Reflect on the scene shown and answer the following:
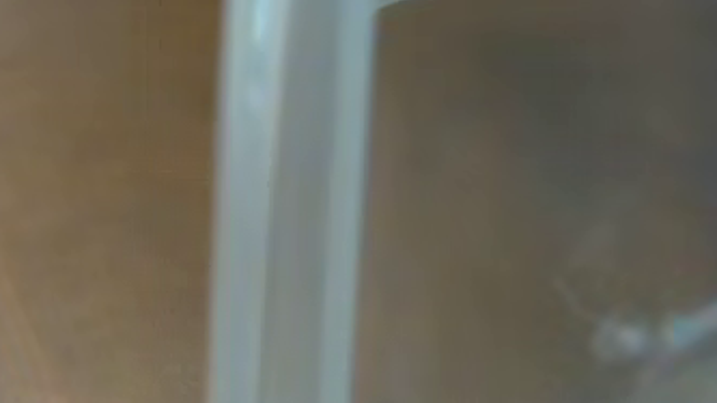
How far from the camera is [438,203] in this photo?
18.5 cm

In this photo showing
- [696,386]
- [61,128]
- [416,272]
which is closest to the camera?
[61,128]

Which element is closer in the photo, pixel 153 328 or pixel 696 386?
pixel 153 328

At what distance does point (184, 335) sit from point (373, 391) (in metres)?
0.05

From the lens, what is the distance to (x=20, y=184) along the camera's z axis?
165 mm

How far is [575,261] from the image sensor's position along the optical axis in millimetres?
194

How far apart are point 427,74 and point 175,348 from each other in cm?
9.5

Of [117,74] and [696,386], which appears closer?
[117,74]

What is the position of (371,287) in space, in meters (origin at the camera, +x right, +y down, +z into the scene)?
(0.003, 0.023, 0.185)

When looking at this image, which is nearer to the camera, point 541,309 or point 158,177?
point 158,177

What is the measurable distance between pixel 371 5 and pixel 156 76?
55 millimetres

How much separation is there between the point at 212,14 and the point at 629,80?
0.11 m

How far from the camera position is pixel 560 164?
0.619 feet

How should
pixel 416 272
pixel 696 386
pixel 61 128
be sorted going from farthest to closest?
pixel 696 386 > pixel 416 272 > pixel 61 128

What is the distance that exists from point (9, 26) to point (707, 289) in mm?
194

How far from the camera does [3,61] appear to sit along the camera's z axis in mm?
160

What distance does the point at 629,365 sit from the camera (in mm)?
202

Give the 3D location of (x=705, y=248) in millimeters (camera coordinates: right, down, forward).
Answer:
(92, 13, 200)

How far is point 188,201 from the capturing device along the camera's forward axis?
0.568ft

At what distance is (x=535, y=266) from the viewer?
0.19 metres

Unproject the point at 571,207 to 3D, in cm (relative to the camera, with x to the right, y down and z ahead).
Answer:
(5.5, 0.2, 19.1)

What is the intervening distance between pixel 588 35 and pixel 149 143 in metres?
0.11

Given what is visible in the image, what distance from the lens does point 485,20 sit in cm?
17.9
